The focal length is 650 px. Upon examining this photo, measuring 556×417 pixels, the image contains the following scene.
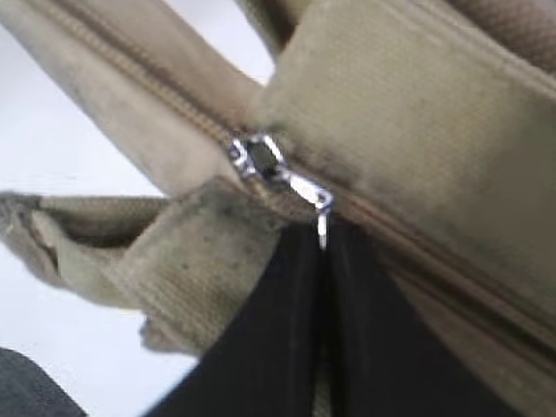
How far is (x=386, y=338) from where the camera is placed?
0.274 ft

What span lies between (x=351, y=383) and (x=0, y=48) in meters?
0.347

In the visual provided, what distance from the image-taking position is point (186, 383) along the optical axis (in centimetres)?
7.7

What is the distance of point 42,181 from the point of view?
372 mm

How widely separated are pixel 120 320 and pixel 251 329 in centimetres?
29.8

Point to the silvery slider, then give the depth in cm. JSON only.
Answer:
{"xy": [262, 161], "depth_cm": 11.8}

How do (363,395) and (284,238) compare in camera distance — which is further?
(284,238)

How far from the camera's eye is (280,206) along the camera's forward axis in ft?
0.393

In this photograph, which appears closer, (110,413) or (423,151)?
(423,151)

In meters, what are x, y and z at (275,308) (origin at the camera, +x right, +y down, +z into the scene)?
(0.000, 0.014, 0.092)

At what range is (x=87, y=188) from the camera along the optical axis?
0.362 m

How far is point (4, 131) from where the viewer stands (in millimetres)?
375

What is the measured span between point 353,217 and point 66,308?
0.297 m

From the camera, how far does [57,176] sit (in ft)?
1.208

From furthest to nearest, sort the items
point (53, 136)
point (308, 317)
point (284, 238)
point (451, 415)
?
point (53, 136) > point (284, 238) > point (308, 317) > point (451, 415)

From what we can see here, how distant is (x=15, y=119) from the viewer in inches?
14.60

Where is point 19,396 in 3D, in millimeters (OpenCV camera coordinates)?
(-473, 343, 1287)

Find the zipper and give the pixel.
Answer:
(104, 56)
